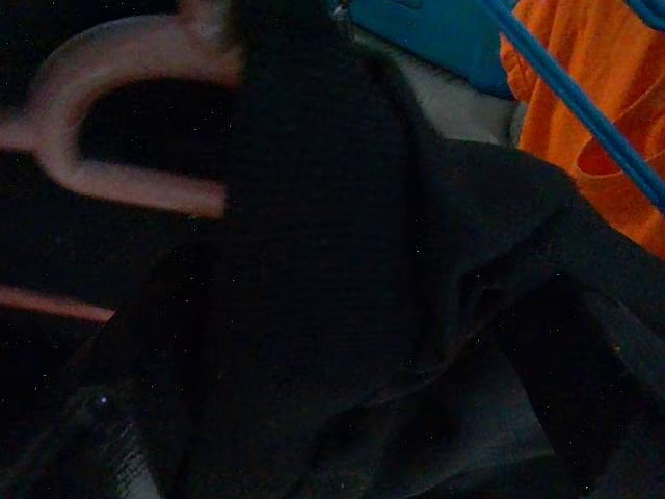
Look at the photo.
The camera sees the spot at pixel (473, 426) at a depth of 10.6 cm.
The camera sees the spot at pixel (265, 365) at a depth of 7.2 cm.
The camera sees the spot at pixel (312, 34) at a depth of 6.2 cm.
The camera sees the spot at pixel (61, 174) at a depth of 8.7 cm.
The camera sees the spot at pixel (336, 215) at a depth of 6.0 cm.
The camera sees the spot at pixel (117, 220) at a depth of 9.7 cm.
